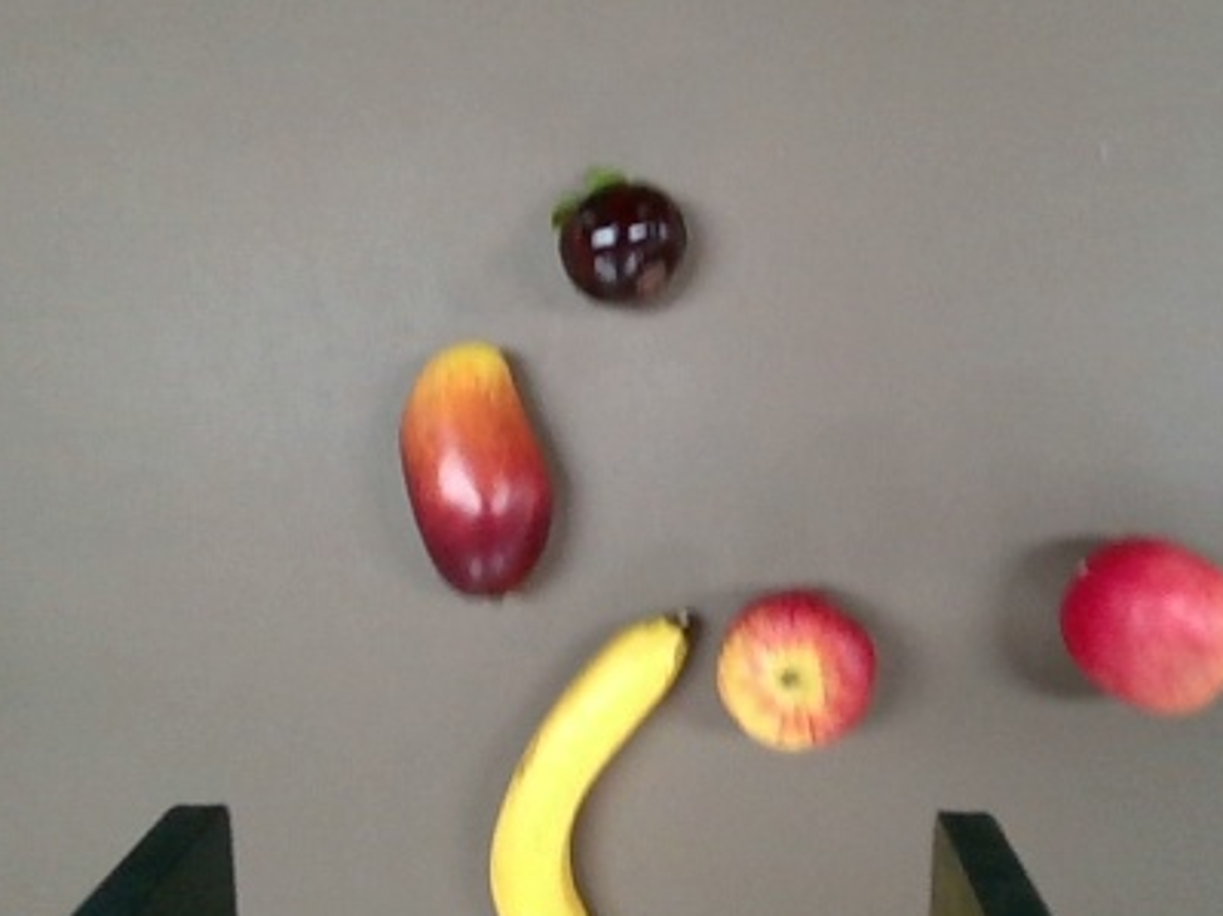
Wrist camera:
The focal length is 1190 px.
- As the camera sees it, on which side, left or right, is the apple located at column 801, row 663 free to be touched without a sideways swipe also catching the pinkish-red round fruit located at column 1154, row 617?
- left
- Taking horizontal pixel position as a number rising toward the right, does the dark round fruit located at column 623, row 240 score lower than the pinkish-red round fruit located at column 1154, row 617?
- yes
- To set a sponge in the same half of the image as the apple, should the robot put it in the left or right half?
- right
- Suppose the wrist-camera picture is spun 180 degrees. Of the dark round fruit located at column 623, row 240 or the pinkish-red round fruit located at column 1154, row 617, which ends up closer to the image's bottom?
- the dark round fruit
